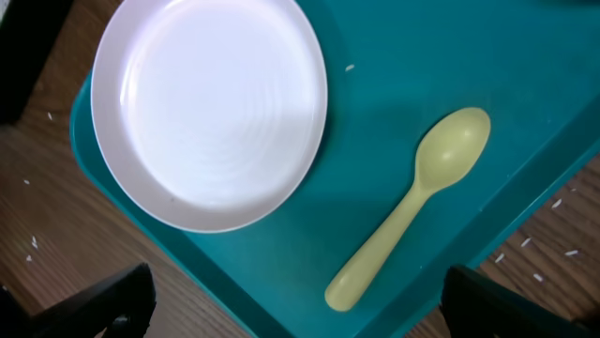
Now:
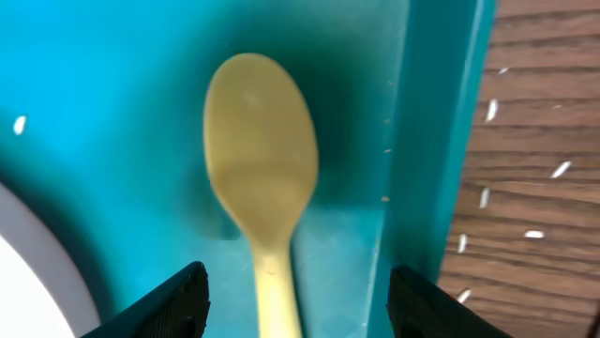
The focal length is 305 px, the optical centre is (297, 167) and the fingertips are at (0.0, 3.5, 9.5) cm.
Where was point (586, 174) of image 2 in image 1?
[582, 264]
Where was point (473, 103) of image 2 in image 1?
[551, 195]
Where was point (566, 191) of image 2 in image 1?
[567, 266]
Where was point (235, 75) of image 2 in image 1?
[468, 116]
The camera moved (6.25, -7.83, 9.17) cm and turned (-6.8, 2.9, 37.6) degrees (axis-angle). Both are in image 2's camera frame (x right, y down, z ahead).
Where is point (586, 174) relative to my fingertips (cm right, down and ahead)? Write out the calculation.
Same point in image 1: (582, 264)
Lens distortion: small
Without the rotation = (582, 264) rotated by (6.8, -2.9, -37.6) degrees = (545, 45)
Shift in y = 45 - 174 = -129 px
Pixels from centre = 45 - 167 = -122 px
Depth = (focal length * move down - pixels from centre * move ahead) / shift = (305 * (-7.83) - (-122) * 9.17) / (-129) = (-2388.15 - (-1118.74)) / (-129) = -1269.41 / (-129) = 9.8 cm
Right of the camera = (x - centre x) * depth / focal length = (586 - 297) * 9.8 / 305 = 9.3 cm
Down from the camera = (y - centre y) * depth / focal length = (174 - 167) * 9.8 / 305 = 0.2 cm
From the fingertips = (right, down, depth) - fingertips = (9.3, 0.2, 9.8) - (0.0, 3.5, 9.5) = (9.3, -3.3, 0.3) cm
Is that point where the fingertips would close? no
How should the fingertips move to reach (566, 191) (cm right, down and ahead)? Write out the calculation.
Same point in image 1: (567, 266)
Lens distortion: small
Without the rotation = (567, 266) rotated by (6.8, -2.9, -37.6) degrees = (535, 56)
Shift in y = 56 - 191 = -135 px
Pixels from centre = 56 - 167 = -111 px
Depth = (focal length * move down - pixels from centre * move ahead) / shift = (305 * (-7.83) - (-111) * 9.17) / (-135) = (-2388.15 - (-1017.87)) / (-135) = -1370.28 / (-135) = 10.2 cm
Right of the camera = (x - centre x) * depth / focal length = (566 - 297) * 10.2 / 305 = 9.0 cm
Down from the camera = (y - centre y) * depth / focal length = (191 - 167) * 10.2 / 305 = 0.8 cm
From the fingertips = (right, down, depth) - fingertips = (9.0, 0.8, 10.2) - (0.0, 3.5, 9.5) = (9.0, -2.7, 0.7) cm
Is that point where the fingertips would close? no
